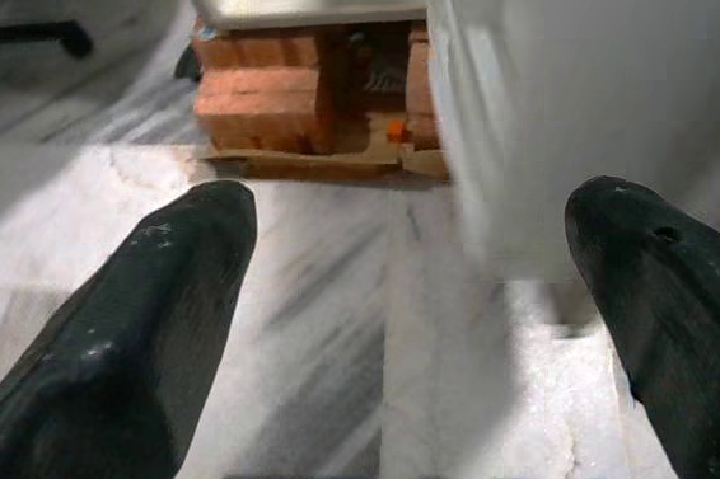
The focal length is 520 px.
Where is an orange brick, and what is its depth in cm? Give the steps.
Location: (420, 98)
Endpoints: (419, 43), (419, 114)
Span in the image = 114 - 43 = 71 px
Physical span ≈ 10.3 cm
Distance from the camera = focal length · physical span / span in the image = 520 · 10.3 / 71 = 75.4 cm
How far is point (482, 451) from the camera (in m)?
0.646
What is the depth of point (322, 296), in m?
0.772
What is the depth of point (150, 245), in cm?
6.8
